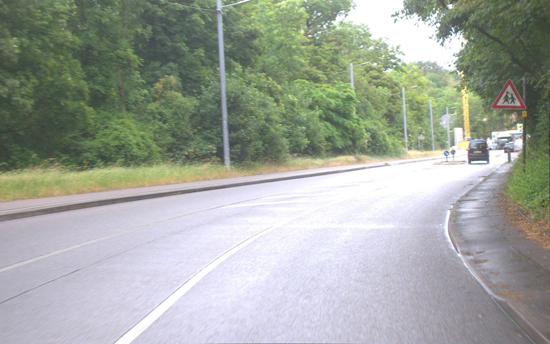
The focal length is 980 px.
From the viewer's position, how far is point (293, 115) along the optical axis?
222 ft

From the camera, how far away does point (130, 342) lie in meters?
7.94

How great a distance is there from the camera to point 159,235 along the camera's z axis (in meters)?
17.3

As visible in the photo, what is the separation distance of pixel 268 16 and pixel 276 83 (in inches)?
302

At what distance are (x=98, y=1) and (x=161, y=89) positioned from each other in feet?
19.4

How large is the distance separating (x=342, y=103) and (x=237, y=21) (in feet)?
75.9

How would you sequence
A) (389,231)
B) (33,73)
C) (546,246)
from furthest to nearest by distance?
1. (33,73)
2. (389,231)
3. (546,246)

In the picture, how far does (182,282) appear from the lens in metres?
11.5

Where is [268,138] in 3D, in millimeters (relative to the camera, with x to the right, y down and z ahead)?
(-277, -1743, 56976)

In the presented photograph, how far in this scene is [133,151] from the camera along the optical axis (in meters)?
42.8

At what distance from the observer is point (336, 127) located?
77.4 meters

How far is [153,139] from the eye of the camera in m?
45.1

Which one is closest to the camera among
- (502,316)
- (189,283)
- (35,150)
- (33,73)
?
(502,316)

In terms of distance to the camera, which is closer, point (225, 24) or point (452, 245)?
point (452, 245)

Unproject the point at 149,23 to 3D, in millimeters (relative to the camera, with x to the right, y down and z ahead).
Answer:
(-6319, -7303, 49989)

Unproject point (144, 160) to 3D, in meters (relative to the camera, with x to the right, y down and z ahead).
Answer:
(-5.76, -0.34, 43.95)

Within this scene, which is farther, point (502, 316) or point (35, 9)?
point (35, 9)

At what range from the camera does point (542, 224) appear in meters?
16.9

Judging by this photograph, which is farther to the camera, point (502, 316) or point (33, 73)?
point (33, 73)

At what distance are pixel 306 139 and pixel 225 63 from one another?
11.1 meters

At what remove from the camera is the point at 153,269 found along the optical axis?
1265cm

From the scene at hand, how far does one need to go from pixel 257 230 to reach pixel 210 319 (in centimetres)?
920

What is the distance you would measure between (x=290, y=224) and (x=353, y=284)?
8346 millimetres
